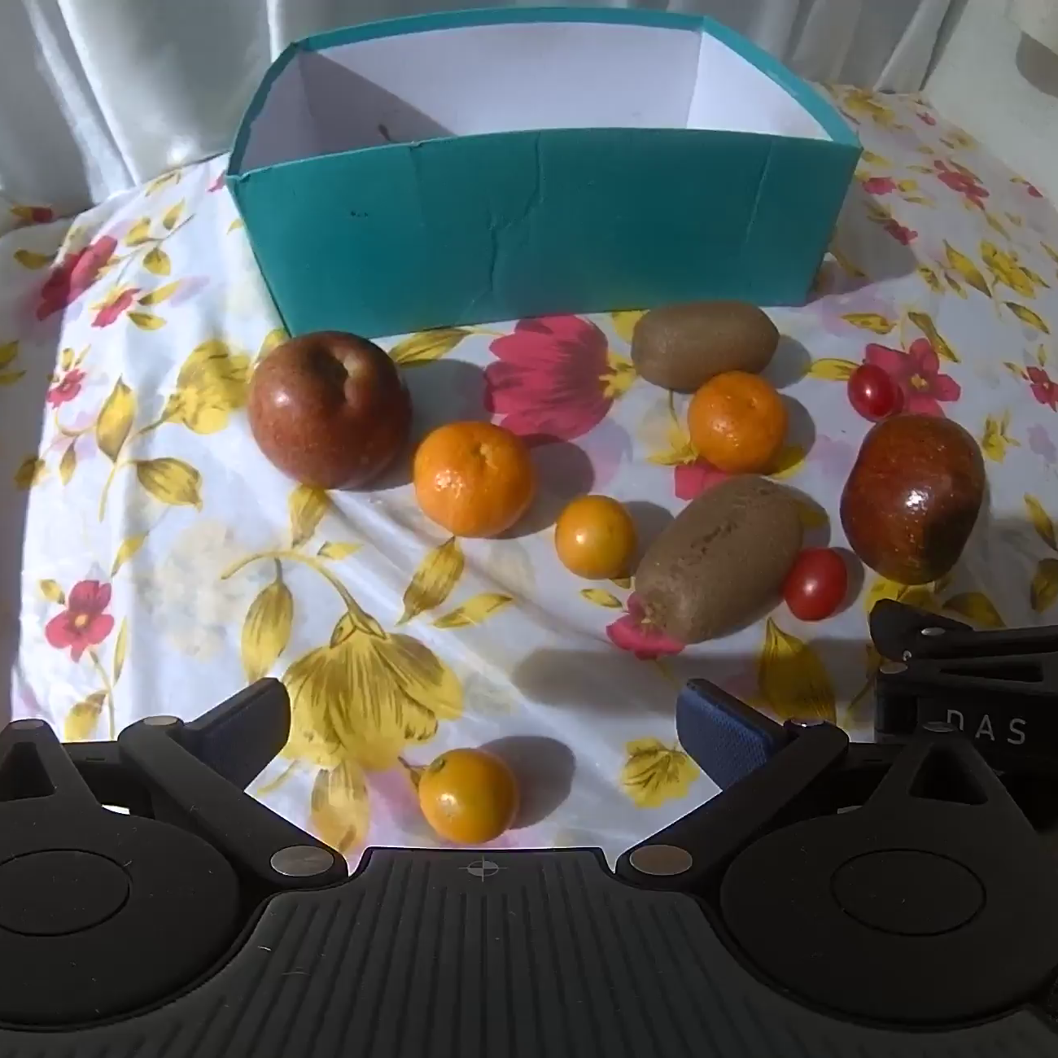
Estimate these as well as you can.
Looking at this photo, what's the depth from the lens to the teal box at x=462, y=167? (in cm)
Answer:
Depth: 20.3cm.
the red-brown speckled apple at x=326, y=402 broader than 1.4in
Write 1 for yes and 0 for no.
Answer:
1
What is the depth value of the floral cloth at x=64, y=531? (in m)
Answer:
Roughly 0.259m from the viewpoint.
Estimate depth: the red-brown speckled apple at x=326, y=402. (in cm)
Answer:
21.7cm from the camera.
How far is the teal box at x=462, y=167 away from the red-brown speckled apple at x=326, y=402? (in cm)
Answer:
The distance is about 10.6cm.
